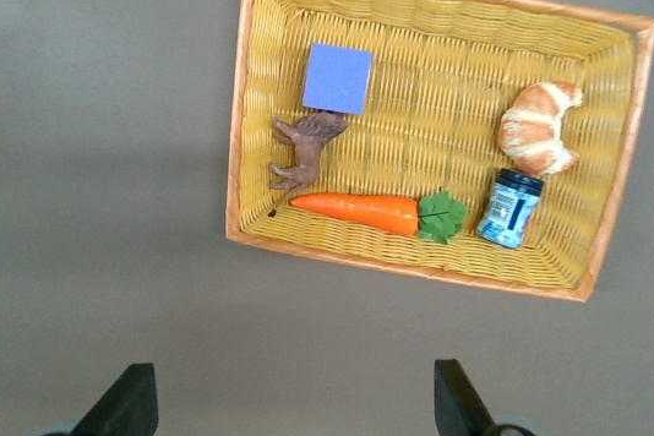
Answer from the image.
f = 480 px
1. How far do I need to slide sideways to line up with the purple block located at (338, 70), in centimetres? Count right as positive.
+2.4
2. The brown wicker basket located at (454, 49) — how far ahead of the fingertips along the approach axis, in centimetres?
36.4
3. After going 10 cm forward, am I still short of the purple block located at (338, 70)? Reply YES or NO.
YES
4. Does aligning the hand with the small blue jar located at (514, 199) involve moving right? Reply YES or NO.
YES
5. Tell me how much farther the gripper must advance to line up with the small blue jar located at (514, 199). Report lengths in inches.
13.0
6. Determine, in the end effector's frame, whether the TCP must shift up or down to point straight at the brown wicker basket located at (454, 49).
up
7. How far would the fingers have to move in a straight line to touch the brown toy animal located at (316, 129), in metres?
0.365
